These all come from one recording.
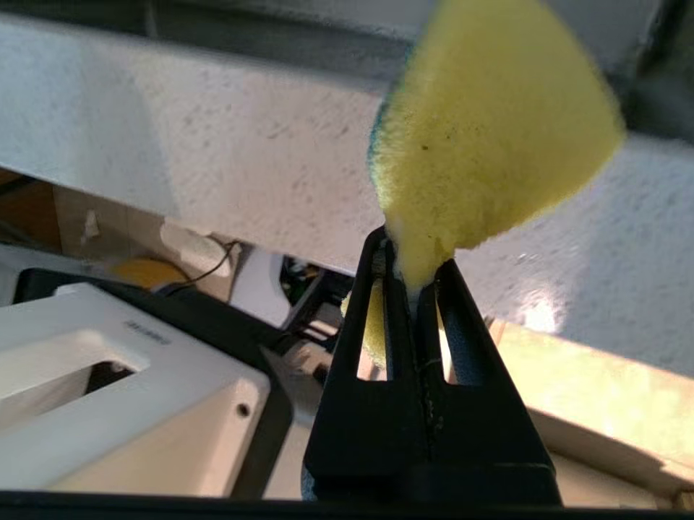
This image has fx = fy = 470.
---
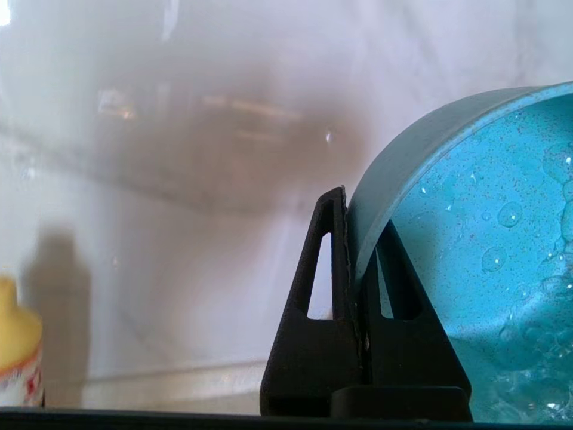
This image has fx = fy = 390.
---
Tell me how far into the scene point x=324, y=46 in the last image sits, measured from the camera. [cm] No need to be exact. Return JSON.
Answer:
{"result_cm": 40}
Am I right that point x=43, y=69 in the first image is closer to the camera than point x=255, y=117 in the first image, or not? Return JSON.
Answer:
{"result": false}
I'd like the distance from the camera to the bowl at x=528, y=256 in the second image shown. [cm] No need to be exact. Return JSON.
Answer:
{"result_cm": 16}
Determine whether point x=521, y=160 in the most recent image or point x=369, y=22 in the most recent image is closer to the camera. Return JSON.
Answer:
{"result": "point x=521, y=160 in the most recent image"}
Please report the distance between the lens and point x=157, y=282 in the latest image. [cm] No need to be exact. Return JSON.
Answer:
{"result_cm": 44}
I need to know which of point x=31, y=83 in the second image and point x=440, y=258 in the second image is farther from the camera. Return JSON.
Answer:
{"result": "point x=31, y=83 in the second image"}
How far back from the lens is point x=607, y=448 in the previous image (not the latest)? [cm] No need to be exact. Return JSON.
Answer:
{"result_cm": 122}
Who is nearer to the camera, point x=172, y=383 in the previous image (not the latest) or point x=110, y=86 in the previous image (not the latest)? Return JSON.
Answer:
{"result": "point x=110, y=86 in the previous image (not the latest)"}
